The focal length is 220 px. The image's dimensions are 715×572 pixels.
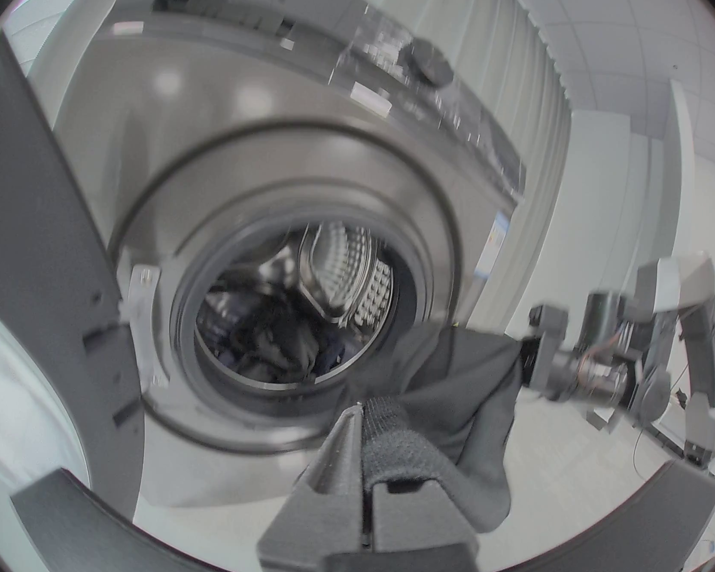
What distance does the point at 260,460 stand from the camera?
277 millimetres

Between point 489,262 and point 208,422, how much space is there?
1.599ft

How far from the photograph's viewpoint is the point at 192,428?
0.677ft

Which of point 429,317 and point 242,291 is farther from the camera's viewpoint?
point 242,291

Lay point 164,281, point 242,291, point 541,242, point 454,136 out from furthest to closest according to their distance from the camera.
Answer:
1. point 541,242
2. point 242,291
3. point 454,136
4. point 164,281

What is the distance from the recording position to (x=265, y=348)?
0.370 meters

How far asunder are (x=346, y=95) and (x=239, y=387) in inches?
14.42

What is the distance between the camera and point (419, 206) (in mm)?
243

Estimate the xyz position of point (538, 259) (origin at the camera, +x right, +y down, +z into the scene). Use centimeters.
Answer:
(192.6, -29.2, 195.3)

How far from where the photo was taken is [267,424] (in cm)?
26.1

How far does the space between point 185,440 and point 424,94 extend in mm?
476

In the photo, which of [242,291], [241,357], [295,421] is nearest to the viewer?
[295,421]

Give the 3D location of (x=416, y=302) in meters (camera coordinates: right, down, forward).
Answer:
(0.082, 0.023, 0.302)

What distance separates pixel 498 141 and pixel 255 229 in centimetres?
34.1

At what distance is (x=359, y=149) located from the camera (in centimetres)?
18.4

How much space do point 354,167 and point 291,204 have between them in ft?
0.223

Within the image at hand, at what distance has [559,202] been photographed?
5.777ft

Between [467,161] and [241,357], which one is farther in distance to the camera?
[241,357]

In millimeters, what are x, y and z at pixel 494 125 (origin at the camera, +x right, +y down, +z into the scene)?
(193, -231, 243)

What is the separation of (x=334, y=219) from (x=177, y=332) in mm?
176

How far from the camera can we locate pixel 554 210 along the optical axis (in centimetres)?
181.3

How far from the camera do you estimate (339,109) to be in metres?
0.155
